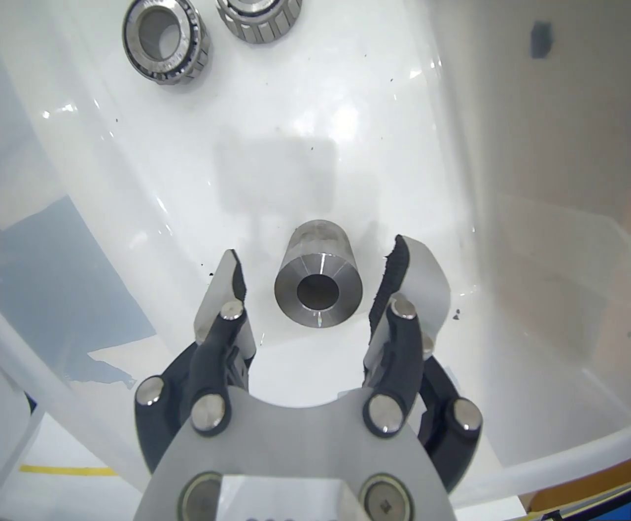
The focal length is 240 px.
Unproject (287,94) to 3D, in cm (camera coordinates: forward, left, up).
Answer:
(11.5, 1.1, 7.7)

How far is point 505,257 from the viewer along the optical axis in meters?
0.12

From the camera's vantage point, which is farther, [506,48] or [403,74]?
[403,74]

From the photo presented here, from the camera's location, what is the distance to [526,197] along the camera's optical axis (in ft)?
0.30

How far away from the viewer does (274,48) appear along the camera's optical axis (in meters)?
0.11

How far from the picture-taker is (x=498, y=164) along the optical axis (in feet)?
0.33

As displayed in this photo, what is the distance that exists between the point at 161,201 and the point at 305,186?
87 millimetres

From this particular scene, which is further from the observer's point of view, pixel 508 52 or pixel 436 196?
pixel 436 196

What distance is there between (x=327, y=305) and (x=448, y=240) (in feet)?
0.28

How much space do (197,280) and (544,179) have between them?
186 mm

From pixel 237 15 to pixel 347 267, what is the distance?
115 mm

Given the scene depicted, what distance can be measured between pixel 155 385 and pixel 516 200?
0.498 feet

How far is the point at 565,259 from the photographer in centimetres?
8.1

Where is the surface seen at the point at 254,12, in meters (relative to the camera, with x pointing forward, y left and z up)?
(0.091, 0.023, 0.097)

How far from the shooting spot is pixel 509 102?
8.1 cm

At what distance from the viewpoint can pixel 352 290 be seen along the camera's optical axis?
10.1cm

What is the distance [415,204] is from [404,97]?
0.05m

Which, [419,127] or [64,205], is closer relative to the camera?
[419,127]

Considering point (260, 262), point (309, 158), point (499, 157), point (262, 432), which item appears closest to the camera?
point (262, 432)

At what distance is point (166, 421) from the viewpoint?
2.39 inches

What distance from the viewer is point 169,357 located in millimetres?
189

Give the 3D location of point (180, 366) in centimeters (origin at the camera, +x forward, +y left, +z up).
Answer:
(7.4, 4.2, -3.8)

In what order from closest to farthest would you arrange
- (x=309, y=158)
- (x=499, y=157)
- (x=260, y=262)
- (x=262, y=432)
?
(x=262, y=432) → (x=499, y=157) → (x=309, y=158) → (x=260, y=262)
